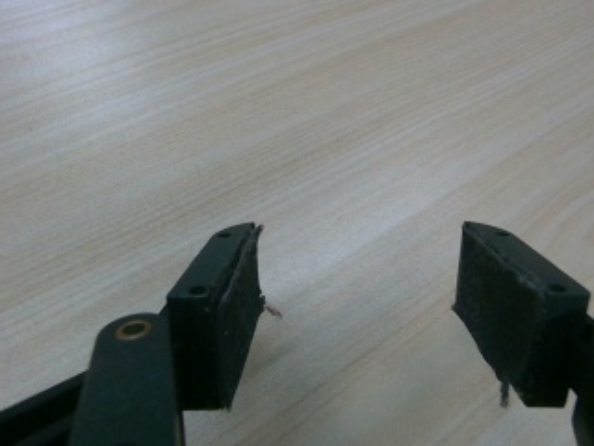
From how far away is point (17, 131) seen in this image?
150 mm

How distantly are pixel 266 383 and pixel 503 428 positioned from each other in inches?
2.67

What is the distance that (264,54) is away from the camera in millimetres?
176

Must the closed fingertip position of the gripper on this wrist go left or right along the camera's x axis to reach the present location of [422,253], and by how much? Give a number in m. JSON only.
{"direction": "right", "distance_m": 0.024}

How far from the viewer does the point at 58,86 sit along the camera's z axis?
16.1cm

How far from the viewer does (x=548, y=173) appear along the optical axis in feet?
0.500

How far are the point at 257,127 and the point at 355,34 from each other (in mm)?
73

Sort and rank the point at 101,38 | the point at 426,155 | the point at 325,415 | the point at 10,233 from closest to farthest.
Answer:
1. the point at 325,415
2. the point at 10,233
3. the point at 426,155
4. the point at 101,38

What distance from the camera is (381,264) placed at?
13.1cm

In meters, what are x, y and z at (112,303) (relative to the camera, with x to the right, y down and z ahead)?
(-0.053, 0.023, 0.121)

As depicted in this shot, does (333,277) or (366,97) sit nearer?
(333,277)

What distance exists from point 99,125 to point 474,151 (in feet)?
0.469

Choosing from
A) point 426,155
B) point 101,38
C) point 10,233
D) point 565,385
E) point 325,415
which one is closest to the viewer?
point 565,385

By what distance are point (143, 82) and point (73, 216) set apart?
6.2cm

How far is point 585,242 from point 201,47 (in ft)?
0.563

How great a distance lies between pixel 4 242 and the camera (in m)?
0.129

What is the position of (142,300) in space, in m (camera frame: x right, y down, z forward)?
(-0.045, 0.023, 0.122)

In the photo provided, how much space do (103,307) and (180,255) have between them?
0.085 feet

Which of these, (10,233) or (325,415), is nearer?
(325,415)

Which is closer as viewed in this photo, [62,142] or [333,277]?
[333,277]

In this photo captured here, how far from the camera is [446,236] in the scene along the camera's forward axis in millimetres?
137

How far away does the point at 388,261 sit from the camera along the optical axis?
0.431ft

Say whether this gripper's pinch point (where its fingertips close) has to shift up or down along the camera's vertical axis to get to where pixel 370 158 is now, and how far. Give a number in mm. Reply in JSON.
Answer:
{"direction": "up", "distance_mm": 32}

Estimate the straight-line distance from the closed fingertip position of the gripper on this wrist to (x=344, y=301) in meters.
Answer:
0.021

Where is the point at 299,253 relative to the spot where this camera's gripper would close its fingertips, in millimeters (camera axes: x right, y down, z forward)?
(-18, 2, 19)

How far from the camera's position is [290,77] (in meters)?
0.170

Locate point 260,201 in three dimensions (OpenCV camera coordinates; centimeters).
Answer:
(-1.2, -0.7, 14.0)
